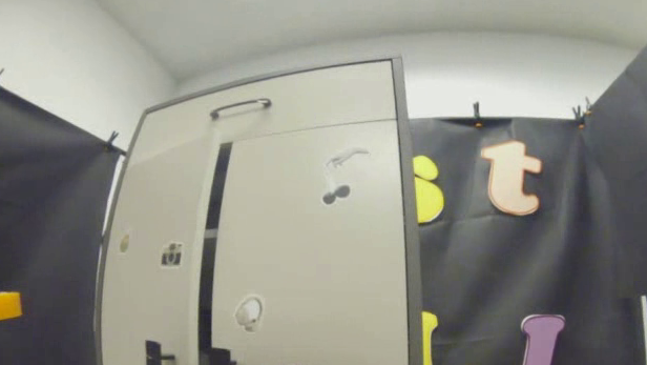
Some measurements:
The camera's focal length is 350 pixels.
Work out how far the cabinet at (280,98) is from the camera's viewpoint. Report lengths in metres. Roughly 0.570 metres.
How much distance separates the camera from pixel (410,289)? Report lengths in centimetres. The camera is 34.9 centimetres from pixel (410,289).
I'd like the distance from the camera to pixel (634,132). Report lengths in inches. 23.7 inches, roughly.
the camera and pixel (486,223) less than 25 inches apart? no
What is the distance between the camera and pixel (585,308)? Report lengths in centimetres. The camera is 62.5 centimetres from pixel (585,308).
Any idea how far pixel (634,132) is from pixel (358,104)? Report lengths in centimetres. My estimate is 77.0 centimetres.
